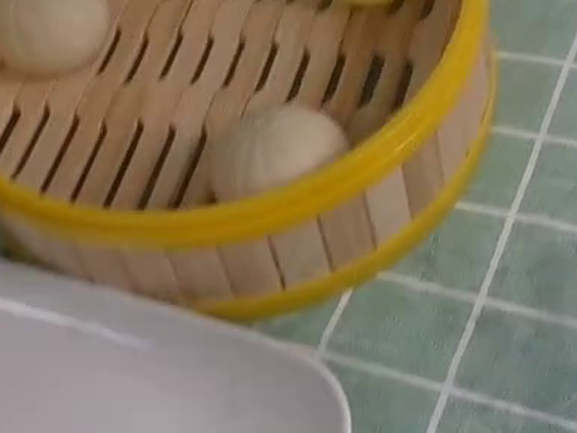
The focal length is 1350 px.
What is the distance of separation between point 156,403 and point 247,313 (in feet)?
0.159

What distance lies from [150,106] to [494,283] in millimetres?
156

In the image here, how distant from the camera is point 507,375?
1.566ft

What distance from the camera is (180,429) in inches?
18.86

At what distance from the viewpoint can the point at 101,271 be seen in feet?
1.623

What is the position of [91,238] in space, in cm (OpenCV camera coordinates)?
(-7.0, 0.8, 47.4)

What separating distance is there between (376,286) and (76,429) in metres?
0.123

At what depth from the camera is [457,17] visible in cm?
53.0

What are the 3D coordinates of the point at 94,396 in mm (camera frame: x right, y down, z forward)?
(-72, 66, 494)

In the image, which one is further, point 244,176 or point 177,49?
point 177,49

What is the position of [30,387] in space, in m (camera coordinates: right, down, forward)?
(-0.096, 0.064, 0.500)

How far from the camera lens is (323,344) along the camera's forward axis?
1.632ft

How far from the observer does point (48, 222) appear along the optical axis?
1.572 ft

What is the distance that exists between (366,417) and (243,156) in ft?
0.334

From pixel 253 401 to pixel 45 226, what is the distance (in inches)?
3.83

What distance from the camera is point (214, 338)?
48.1 cm

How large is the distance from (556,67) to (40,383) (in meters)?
0.244

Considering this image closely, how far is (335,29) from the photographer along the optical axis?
55.5 centimetres

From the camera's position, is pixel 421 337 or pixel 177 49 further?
pixel 177 49

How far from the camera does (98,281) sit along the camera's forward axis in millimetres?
503
